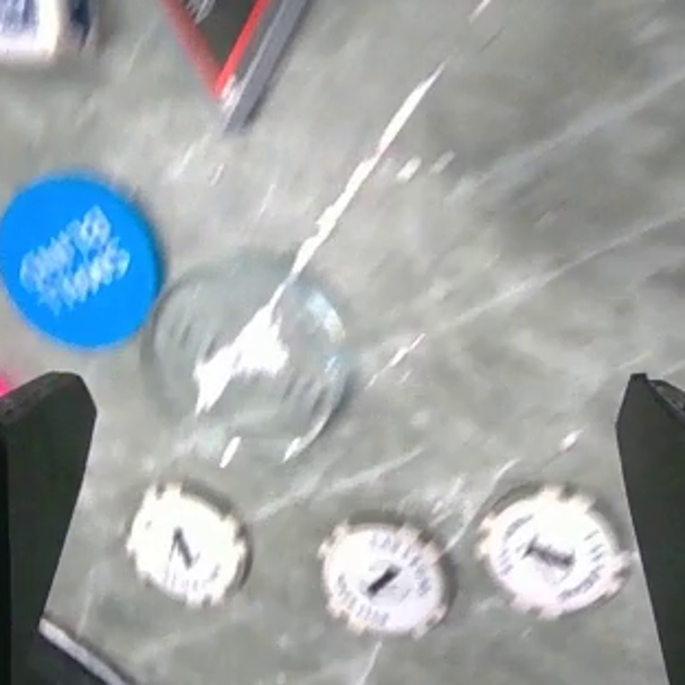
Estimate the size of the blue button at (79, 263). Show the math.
True size ≈ 5.0 cm
Opposite edges: (64, 174), (94, 349)
Apparent size = √((94 - 64)² + (349 - 174)²) = 178 px
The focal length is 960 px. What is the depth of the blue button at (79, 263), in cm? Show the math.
Distance from the camera = focal length · true size / apparent size = 960 · 5.0 / 178 = 27.0 cm
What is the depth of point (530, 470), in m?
0.254
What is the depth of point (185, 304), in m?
0.262
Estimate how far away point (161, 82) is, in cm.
24.9
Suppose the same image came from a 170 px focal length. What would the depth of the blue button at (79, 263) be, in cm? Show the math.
Distance from the camera = focal length · true size / apparent size = 170 · 5.0 / 178 = 4.8 cm
